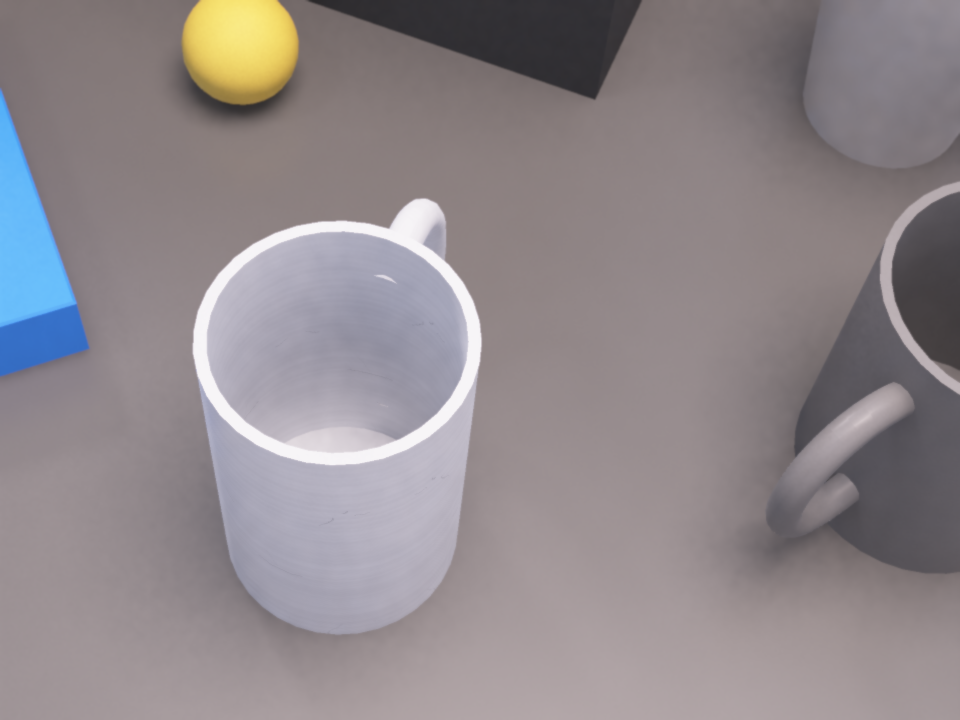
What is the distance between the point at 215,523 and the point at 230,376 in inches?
2.71

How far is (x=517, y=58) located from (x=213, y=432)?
0.231 metres

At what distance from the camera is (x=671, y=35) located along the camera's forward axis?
573mm

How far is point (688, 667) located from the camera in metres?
0.445

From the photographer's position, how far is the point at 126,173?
524mm

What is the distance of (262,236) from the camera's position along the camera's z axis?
514 millimetres

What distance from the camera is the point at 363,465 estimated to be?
0.355m

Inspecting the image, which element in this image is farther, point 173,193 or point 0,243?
point 173,193

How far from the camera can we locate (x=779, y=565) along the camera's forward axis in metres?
0.464

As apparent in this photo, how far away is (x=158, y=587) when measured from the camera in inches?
17.61

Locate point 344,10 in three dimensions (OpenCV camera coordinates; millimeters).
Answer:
(-50, -129, 567)

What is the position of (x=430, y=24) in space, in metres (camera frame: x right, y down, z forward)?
(-0.018, -0.121, 0.555)

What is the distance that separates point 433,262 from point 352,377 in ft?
0.248

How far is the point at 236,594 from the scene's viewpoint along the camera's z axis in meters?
0.448

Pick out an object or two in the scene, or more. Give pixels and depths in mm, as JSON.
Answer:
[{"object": "mug", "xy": [905, 397], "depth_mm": 402}]

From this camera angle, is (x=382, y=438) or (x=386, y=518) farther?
(x=382, y=438)

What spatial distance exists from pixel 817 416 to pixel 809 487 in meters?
0.060

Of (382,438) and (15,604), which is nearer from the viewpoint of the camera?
(15,604)
